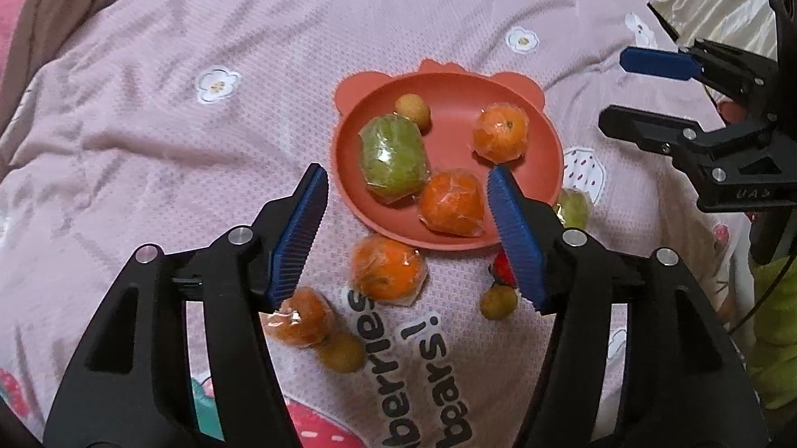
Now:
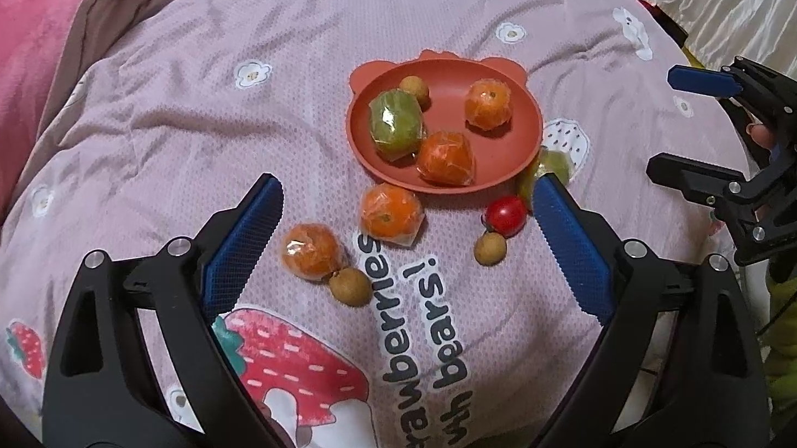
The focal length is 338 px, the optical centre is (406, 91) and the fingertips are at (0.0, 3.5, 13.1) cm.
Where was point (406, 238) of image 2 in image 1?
[406, 299]
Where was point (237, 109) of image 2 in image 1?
[198, 135]
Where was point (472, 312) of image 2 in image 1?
[477, 370]
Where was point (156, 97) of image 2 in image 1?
[106, 112]
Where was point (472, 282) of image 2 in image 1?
[477, 338]
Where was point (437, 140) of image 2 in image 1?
[444, 185]
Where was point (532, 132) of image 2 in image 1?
[551, 166]
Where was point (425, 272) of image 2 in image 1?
[426, 333]
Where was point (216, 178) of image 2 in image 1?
[177, 218]
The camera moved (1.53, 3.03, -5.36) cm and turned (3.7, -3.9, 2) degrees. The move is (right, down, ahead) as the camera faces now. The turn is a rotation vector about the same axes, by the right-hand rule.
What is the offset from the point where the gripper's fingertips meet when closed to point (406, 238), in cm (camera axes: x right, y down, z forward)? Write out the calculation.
In image 1: (406, 299)
Lens distortion: too large to triangulate
Estimated depth ≈ 20.9 cm
Right of the camera ≈ 0.0 cm
Down from the camera ≈ 9.8 cm
Offset = (right, down, depth) − fingertips = (0.0, 9.8, 20.9) − (0.0, 3.5, 13.1) = (0.0, 6.3, 7.8) cm
Between the fingers? no
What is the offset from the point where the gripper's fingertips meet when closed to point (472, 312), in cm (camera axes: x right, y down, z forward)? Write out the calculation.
In image 1: (477, 370)
Lens distortion: too large to triangulate
Estimated depth ≈ 19.1 cm
Right of the camera ≈ 4.5 cm
Down from the camera ≈ 15.1 cm
Offset = (right, down, depth) − fingertips = (4.5, 15.1, 19.1) − (0.0, 3.5, 13.1) = (4.5, 11.6, 6.0) cm
Between the fingers? no
